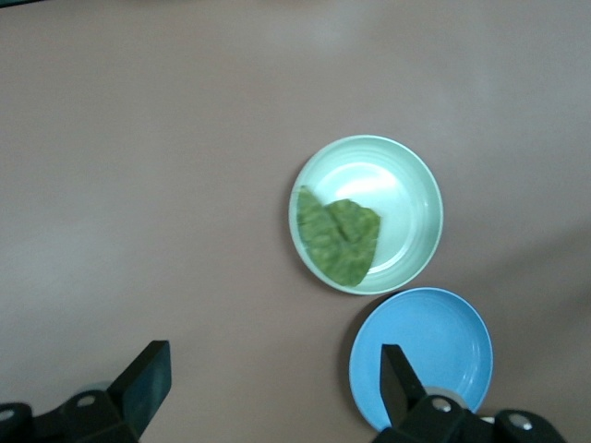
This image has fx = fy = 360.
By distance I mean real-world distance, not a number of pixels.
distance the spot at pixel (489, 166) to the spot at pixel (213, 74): 0.407 m
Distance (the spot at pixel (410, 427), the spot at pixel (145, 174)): 0.421 m
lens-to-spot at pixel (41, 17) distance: 0.416 m
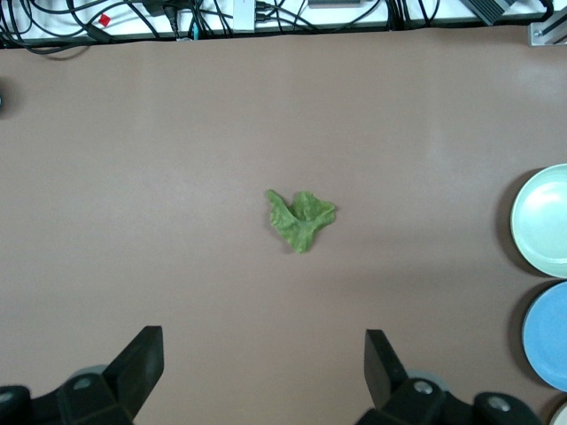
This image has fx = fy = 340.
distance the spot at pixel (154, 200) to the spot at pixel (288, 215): 0.243 m
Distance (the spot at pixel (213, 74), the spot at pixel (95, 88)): 0.216 m
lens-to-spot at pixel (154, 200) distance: 0.614 m
